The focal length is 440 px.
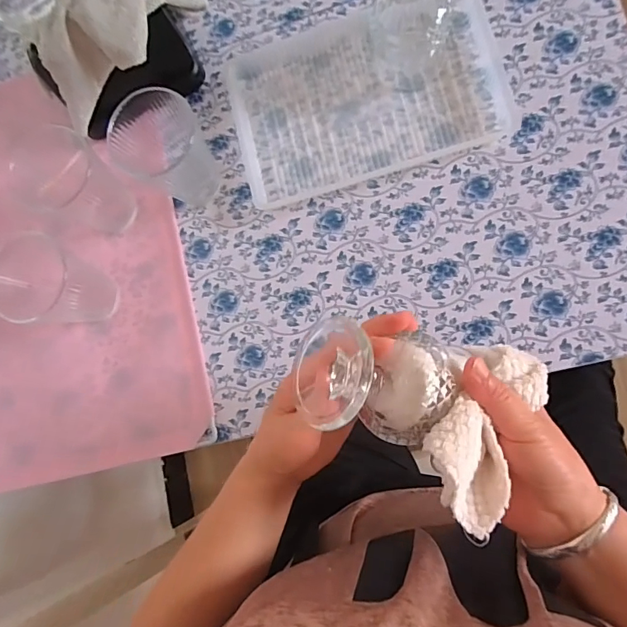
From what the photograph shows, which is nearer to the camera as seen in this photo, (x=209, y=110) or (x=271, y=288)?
(x=271, y=288)

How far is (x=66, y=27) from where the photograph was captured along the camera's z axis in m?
0.39

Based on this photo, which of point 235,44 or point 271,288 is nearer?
point 271,288

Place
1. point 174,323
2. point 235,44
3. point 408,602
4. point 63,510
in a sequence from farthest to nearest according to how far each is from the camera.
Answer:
point 63,510 → point 235,44 → point 174,323 → point 408,602

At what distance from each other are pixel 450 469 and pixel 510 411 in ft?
0.17

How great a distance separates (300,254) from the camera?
1.377 feet

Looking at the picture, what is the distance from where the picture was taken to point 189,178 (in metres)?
0.45

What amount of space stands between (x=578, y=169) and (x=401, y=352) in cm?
27.1

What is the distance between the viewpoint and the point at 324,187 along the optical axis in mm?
427

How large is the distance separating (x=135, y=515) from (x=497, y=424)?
28.83 inches

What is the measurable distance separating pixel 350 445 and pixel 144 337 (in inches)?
9.10

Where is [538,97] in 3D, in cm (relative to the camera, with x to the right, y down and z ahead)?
(20.3, -19.4, 40.4)

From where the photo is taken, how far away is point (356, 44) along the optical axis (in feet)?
1.47

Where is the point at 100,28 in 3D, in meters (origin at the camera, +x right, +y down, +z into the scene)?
(-0.179, -0.239, 0.391)

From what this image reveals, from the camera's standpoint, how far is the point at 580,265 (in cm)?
37.1

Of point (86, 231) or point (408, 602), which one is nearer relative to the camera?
point (408, 602)

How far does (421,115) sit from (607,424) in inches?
17.07

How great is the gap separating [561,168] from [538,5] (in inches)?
6.29

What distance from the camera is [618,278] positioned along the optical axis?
36.6 centimetres

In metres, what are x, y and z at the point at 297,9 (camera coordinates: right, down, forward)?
(-0.016, -0.309, 0.471)

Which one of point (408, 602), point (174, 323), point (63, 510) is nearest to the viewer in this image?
point (408, 602)

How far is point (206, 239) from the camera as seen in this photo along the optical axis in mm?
441

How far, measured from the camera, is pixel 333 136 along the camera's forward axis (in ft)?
1.43
